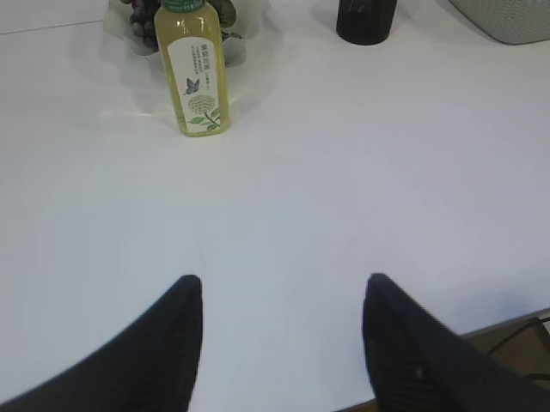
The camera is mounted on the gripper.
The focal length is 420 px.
estimated 3D distance, the surface at (524, 307) to the surface at (99, 25) ... 649 millimeters
the surface at (99, 25) distance from viewpoint ... 637 millimeters
distance from camera to the surface at (484, 192) ... 441 millimeters
farther from camera (the surface at (329, 264) vs the surface at (452, 345)) ... the surface at (329, 264)
Euclidean the surface at (329, 264)–the surface at (484, 192) ... 186 millimeters
further back: the surface at (294, 160) or the surface at (524, 307) ... the surface at (294, 160)
